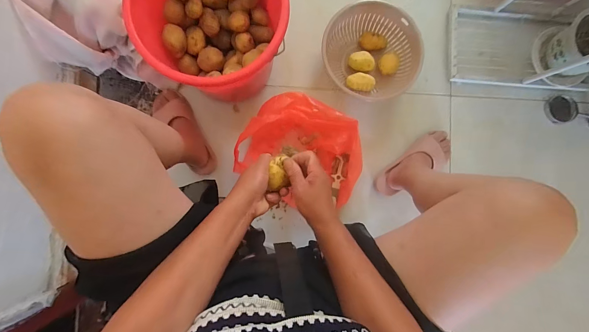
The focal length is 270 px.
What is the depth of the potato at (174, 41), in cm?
59.4
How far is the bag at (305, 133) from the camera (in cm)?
70.5
